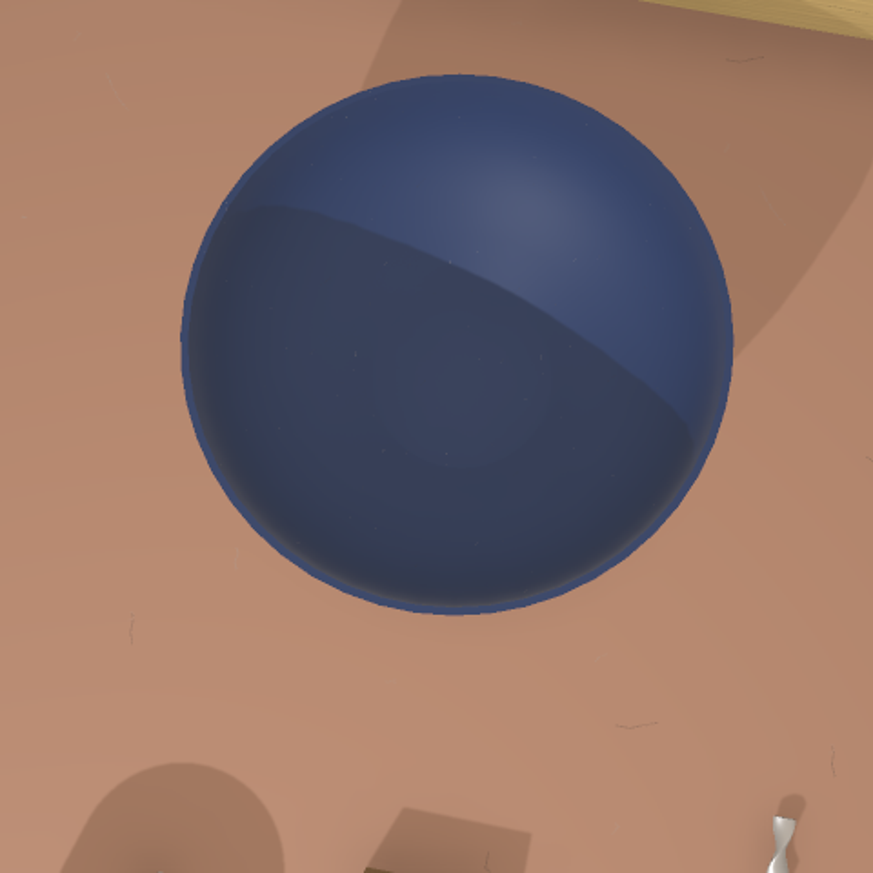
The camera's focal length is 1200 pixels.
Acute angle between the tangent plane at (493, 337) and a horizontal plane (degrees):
0
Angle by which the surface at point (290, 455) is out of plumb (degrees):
44
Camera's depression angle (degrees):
81
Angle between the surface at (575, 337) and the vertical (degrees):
62
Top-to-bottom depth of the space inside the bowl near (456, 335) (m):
0.079
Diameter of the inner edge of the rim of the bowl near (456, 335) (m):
0.192
